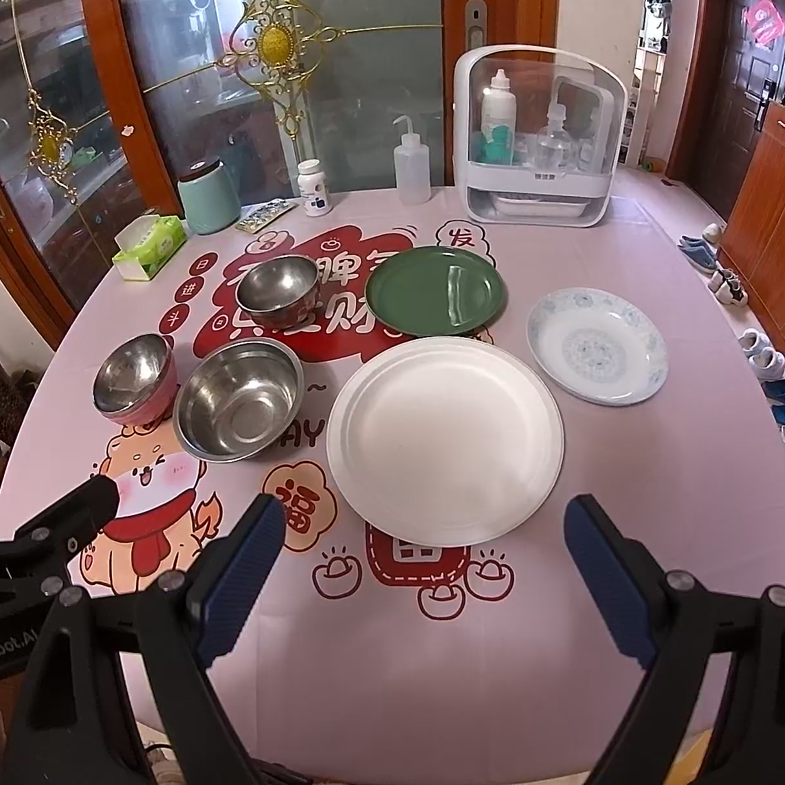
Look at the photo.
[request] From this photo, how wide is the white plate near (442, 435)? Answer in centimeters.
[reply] about 22.8 cm
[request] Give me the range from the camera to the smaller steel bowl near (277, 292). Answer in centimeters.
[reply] about 48.1 cm
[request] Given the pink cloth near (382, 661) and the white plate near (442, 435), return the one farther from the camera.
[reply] the white plate
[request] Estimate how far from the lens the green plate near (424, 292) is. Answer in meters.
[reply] about 0.502 m
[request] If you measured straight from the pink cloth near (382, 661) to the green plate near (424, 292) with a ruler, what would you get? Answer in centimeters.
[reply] about 42.1 cm
